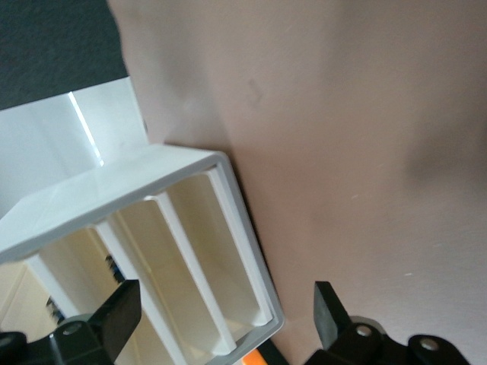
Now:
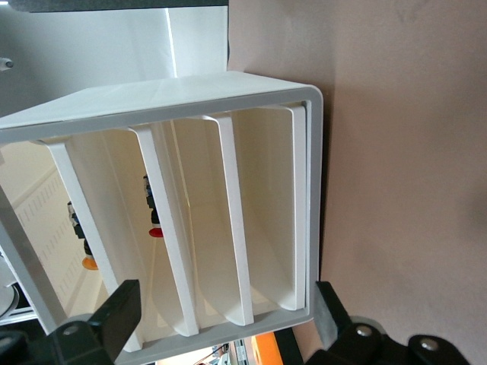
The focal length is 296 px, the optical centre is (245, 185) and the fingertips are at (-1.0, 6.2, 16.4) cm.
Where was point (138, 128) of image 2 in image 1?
[97, 223]
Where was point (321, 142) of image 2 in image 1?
[238, 189]
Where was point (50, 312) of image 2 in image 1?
out of view
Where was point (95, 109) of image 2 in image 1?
[54, 218]
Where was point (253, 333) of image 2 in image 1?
[240, 356]
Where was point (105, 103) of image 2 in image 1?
[58, 211]
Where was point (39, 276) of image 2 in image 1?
out of view
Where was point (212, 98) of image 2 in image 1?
[149, 182]
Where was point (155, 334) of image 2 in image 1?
out of view
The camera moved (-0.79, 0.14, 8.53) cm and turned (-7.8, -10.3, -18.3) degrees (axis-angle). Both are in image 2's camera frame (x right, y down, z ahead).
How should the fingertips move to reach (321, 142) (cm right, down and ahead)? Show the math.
Same point in image 1: (238, 189)
Lens distortion: small
Corrected for the turn = (238, 189) rotated by (7.8, 10.3, 18.3) degrees = (296, 155)
Disparity in x = 296 − 321 = -25 px
Pixels from centre = 296 − 245 = 51 px
Depth = (focal length × move right − pixels from centre × move ahead) / disparity = (296 × (-0.79) − 51 × 8.53) / (-25) = (-233.84 − 435.03) / (-25) = -668.87 / (-25) = 26.8 cm
Right of the camera = (x − centre x) × depth / focal length = (321 − 245) × 26.8 / 296 = 6.9 cm
Down from the camera = (y − centre y) × depth / focal length = (142 − 185) × 26.8 / 296 = -3.9 cm
From the fingertips = (right, down, depth) − fingertips = (6.9, -3.9, 26.8) − (-1.0, 6.2, 16.4) = (7.9, -10.1, 10.4) cm
Is that point where the fingertips would close? no
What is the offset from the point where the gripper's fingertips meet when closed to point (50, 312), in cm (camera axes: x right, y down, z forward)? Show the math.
Same point in image 1: out of view, so can't triangulate
Estimated depth ≈ 28.5 cm
Right of the camera ≈ -19.1 cm
Down from the camera ≈ 12.3 cm
From the fingertips = (right, down, depth) − fingertips = (-19.1, 12.3, 28.5) − (-1.0, 6.2, 16.4) = (-18.1, 6.1, 12.1) cm
Is that point where the fingertips would close? no
